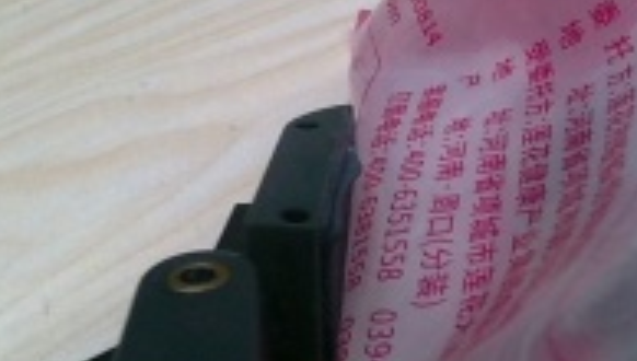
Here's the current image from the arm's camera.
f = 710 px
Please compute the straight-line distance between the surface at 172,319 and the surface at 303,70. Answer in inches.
5.3

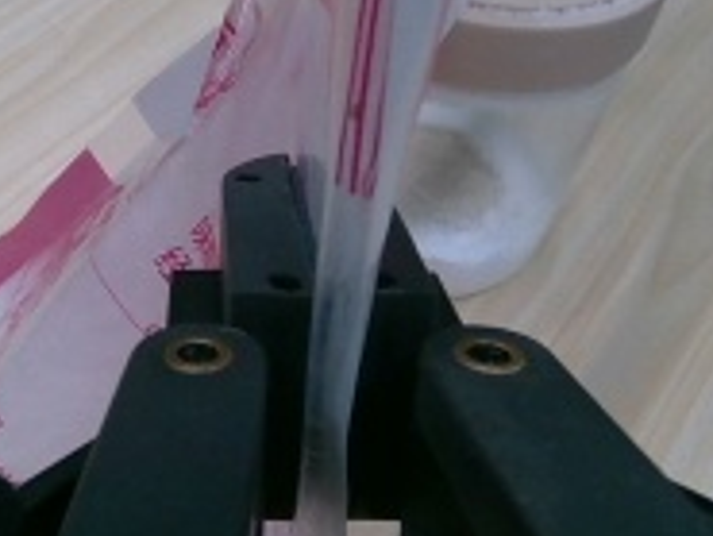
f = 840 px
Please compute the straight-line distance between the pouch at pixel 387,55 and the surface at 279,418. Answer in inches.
1.5

